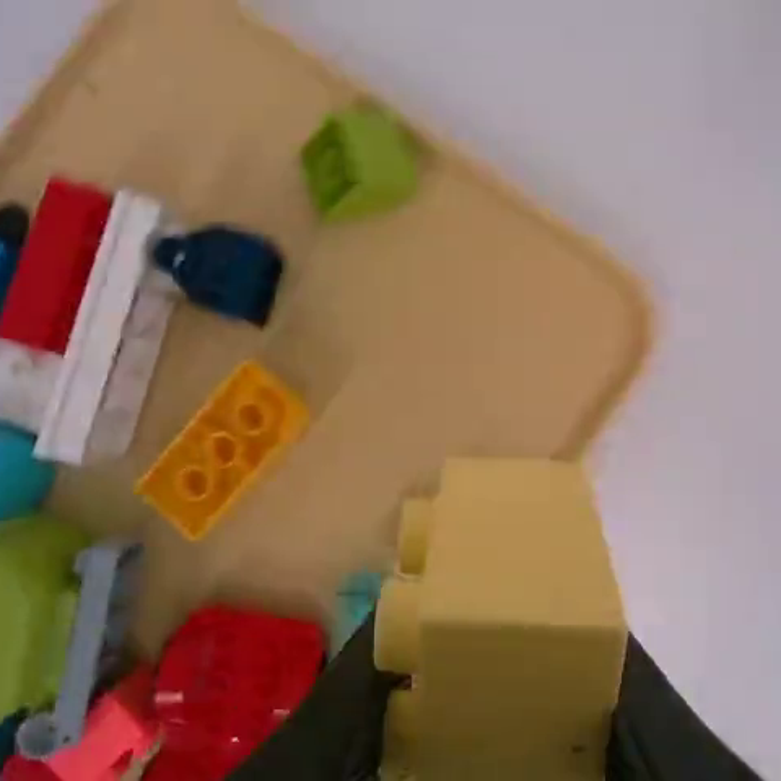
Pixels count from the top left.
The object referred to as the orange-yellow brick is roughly 2.6 inches long.
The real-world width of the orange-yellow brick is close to 1.3 inches.
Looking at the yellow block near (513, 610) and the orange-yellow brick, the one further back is the orange-yellow brick.
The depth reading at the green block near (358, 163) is 9.2 inches.
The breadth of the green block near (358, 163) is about 1.9 inches.
